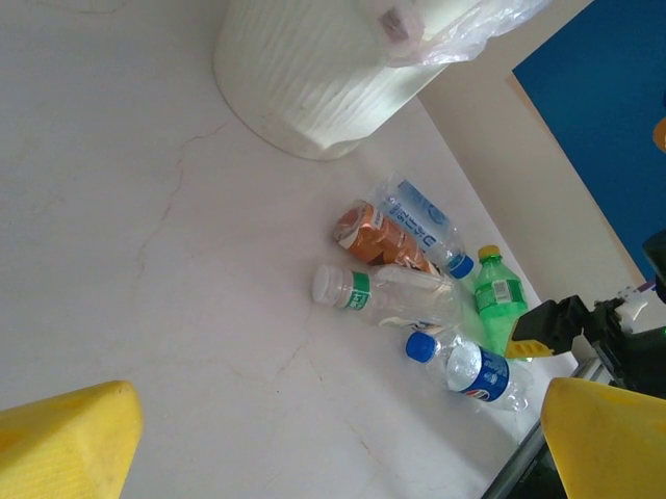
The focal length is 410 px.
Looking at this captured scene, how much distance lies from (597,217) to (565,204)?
0.052 meters

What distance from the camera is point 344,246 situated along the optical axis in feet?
1.472

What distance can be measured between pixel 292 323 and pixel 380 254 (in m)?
0.122

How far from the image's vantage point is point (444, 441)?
43.6 cm

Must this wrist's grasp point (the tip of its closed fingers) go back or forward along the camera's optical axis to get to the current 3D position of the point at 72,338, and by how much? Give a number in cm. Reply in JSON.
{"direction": "forward", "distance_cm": 20.0}

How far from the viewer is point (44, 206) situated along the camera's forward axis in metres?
0.320

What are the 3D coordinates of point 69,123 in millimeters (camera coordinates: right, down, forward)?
(-235, -112, 361)

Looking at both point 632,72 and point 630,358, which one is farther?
point 632,72

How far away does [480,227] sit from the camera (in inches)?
25.94

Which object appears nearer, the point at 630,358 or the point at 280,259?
the point at 630,358

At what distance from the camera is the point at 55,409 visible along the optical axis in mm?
77

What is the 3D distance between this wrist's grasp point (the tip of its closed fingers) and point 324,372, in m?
0.311

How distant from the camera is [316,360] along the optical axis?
394 millimetres

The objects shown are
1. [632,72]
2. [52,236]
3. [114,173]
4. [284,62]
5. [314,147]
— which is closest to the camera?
[52,236]

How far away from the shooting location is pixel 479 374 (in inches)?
17.11

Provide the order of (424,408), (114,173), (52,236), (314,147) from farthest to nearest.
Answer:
1. (314,147)
2. (424,408)
3. (114,173)
4. (52,236)

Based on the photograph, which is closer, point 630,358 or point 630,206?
point 630,358

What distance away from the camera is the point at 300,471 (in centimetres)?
34.1

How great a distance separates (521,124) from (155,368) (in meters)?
0.672

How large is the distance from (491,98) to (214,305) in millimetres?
616

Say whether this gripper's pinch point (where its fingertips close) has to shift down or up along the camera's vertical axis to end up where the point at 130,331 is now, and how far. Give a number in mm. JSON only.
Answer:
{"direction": "down", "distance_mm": 29}

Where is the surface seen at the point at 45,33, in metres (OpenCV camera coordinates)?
(-0.274, -0.205, 0.386)

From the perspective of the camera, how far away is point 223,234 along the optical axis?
0.398 metres

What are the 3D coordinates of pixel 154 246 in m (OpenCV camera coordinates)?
(-0.156, -0.002, 0.355)

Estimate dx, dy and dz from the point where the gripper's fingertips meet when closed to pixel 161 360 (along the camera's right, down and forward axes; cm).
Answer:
(-13.6, 5.3, 22.6)

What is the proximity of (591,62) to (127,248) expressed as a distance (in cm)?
68.0

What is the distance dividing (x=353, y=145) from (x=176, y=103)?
209mm
